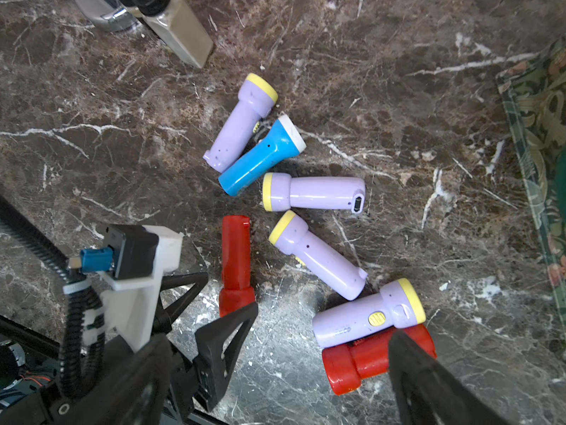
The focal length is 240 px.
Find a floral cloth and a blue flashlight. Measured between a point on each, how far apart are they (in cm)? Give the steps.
Floral cloth: at (545, 87), depth ≈ 24.1 cm
Blue flashlight: at (283, 143), depth ≈ 28.1 cm
Difference across the image ≈ 26.9 cm
Depth difference = 28.1 - 24.1 = 4.0 cm
Straight-line distance = √(difference across the image² + depth difference²) = √(26.9² + 4.0²) = 27.2 cm
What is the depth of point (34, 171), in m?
0.406
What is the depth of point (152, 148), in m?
0.363
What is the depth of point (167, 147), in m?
0.358
